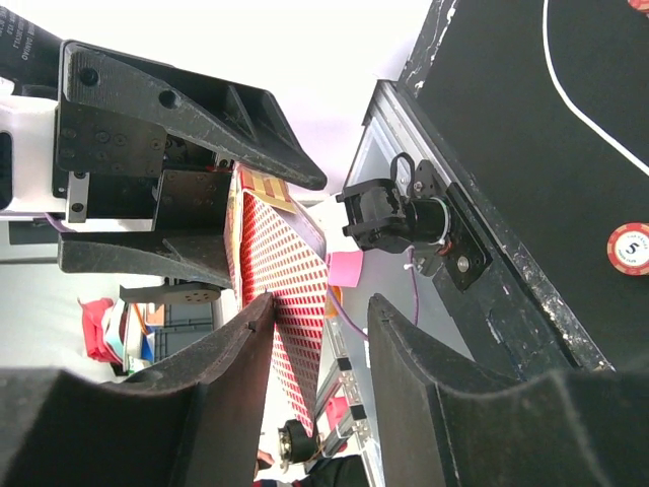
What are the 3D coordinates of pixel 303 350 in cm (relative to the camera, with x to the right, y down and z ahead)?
(-0.7, 3.3, 13.0)

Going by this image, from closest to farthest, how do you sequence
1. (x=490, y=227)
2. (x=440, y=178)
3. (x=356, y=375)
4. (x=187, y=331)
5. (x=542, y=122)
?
(x=542, y=122), (x=490, y=227), (x=440, y=178), (x=356, y=375), (x=187, y=331)

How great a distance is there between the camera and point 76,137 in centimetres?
19.0

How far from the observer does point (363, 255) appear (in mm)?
813

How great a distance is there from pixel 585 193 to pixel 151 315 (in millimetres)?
2540

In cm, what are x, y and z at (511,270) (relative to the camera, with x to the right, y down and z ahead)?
(21.1, 2.6, 44.7)

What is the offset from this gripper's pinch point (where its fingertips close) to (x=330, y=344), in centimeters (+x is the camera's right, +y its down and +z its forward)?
(1.4, 21.8, 82.7)

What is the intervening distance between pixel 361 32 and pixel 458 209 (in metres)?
0.34

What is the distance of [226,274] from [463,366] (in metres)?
0.16

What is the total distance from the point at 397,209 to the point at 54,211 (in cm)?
35.6

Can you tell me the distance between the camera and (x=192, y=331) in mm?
2472

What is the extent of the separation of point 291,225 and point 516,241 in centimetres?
37.3

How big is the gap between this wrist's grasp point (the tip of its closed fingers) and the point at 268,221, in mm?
36

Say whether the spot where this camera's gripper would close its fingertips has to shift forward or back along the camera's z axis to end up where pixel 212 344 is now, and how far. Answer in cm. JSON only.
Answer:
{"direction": "back", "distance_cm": 5.6}

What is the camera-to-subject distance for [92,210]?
22.3 centimetres

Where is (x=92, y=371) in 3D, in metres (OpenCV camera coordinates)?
(-1.412, 0.755, 2.393)

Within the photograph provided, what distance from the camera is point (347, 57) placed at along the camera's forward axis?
0.67 m

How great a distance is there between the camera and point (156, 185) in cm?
23.7

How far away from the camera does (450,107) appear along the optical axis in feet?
1.76

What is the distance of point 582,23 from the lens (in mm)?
356

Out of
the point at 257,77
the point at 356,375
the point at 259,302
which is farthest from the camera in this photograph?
the point at 356,375

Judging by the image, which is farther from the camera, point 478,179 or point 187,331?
point 187,331

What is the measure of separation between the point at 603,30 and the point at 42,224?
87.7 cm

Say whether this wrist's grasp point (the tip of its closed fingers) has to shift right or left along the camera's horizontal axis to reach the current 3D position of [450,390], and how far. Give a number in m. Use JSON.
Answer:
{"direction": "right", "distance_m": 0.020}

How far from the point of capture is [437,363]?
0.08 metres

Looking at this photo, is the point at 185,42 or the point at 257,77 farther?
the point at 257,77
